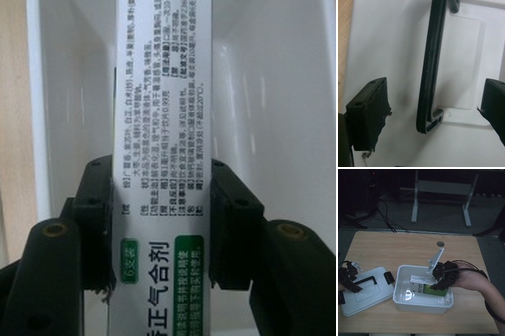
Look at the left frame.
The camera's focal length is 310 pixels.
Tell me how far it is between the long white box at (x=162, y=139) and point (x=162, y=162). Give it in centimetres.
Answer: 0.7 centimetres
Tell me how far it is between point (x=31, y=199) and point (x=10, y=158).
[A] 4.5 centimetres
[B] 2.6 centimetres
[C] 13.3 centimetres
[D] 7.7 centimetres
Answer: A
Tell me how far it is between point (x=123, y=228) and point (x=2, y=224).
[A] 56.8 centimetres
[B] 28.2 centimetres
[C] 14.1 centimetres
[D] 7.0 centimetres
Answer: B
